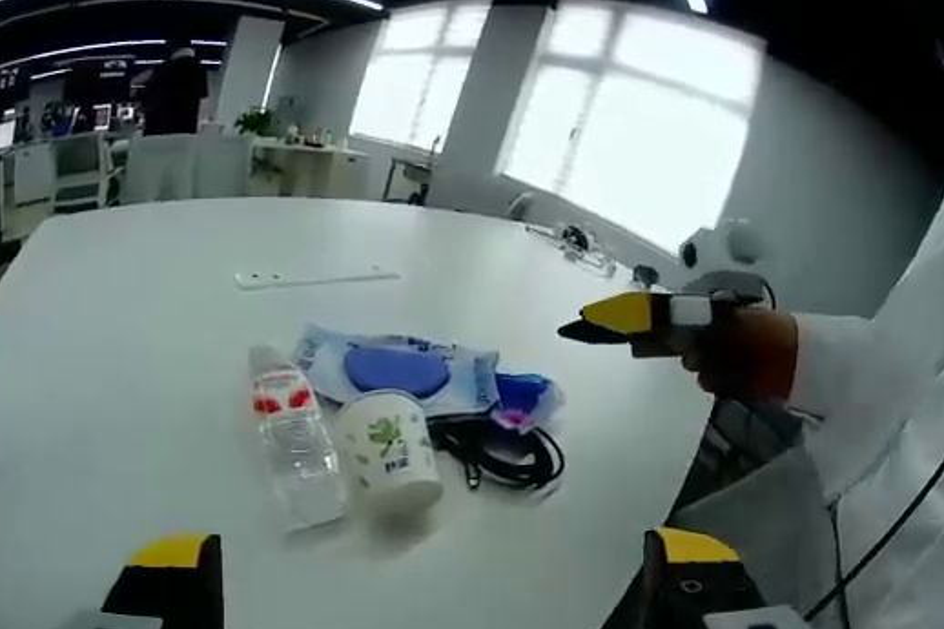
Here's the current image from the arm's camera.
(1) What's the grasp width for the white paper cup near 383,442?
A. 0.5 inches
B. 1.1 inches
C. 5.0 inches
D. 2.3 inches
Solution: D. 2.3 inches
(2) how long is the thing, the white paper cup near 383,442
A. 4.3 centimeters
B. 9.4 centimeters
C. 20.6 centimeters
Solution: B. 9.4 centimeters
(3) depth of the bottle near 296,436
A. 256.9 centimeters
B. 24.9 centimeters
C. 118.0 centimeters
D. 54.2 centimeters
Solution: B. 24.9 centimeters
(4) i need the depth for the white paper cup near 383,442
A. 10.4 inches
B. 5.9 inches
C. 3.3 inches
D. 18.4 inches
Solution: A. 10.4 inches
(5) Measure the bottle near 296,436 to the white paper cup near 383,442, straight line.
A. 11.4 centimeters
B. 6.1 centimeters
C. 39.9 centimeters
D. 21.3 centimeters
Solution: B. 6.1 centimeters
